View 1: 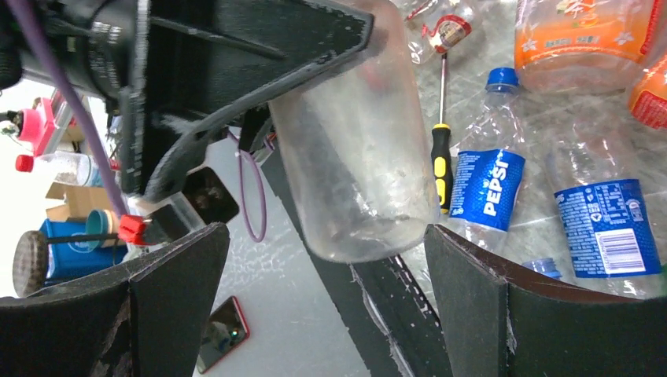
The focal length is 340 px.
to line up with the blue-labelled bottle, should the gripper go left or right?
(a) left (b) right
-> (b) right
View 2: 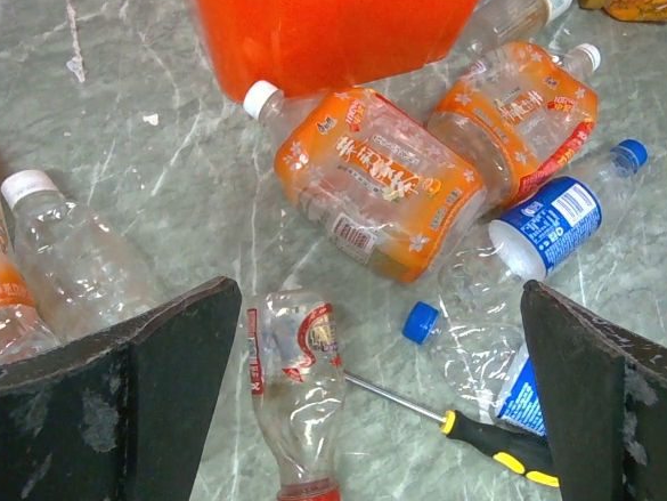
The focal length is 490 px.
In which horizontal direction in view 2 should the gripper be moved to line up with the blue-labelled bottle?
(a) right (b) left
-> (a) right
